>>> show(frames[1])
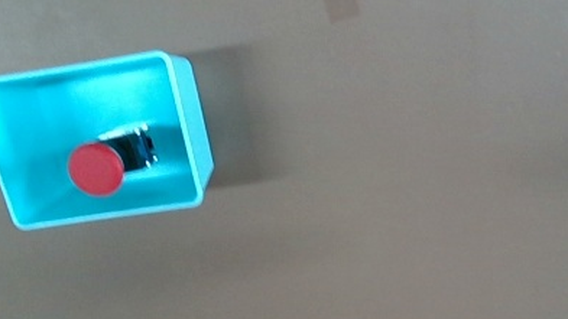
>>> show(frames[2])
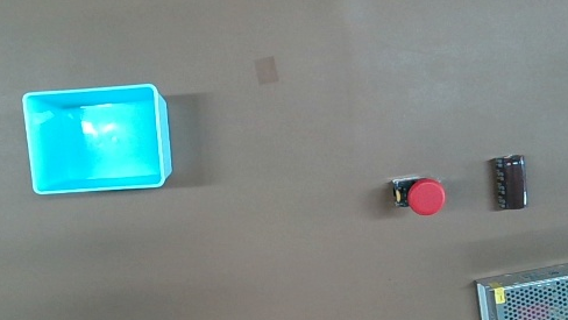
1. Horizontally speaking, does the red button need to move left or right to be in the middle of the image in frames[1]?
right
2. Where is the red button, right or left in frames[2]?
right
